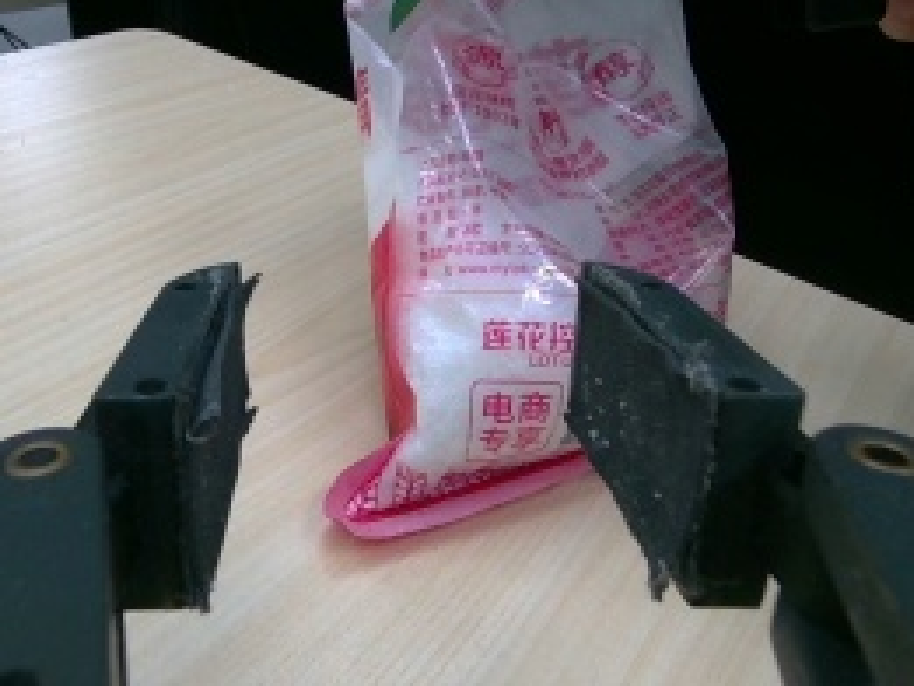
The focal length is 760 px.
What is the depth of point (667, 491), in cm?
7.9
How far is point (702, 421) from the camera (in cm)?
7.3
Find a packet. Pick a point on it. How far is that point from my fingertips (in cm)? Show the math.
Where the fingertips would meet: pixel (414, 316), depth ≈ 11.4 cm
Packet: pixel (544, 145), depth ≈ 22.5 cm
Ahead = object depth - fingertip depth = 22.5 - 11.4 = 11.1 cm
Right of the fingertips ≈ 4.8 cm
Down from the fingertips ≈ -4.3 cm
Straight-line distance = sqrt(ahead^2 + right^2 + down^2) = sqrt(11.1^2 + 4.8^2 + (-4.3)^2) = 12.8 cm
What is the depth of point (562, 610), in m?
0.195
